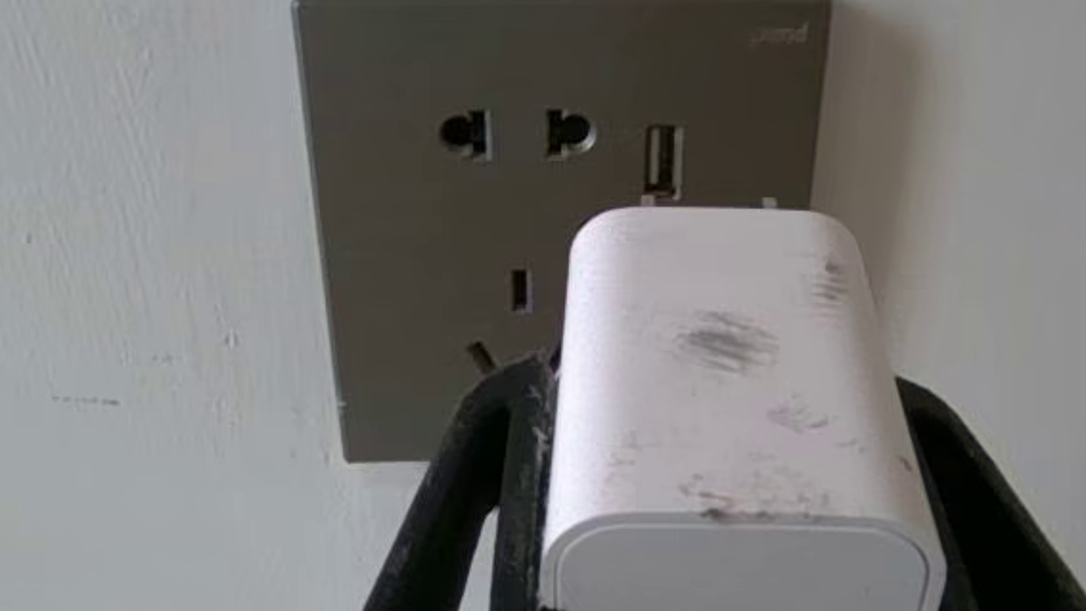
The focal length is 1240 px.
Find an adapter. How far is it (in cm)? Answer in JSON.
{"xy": [732, 556], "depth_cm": 9.0}
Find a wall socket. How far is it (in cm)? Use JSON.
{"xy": [443, 211], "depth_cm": 21.1}
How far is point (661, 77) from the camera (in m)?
0.201
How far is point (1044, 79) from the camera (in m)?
0.211
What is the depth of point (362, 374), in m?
0.228
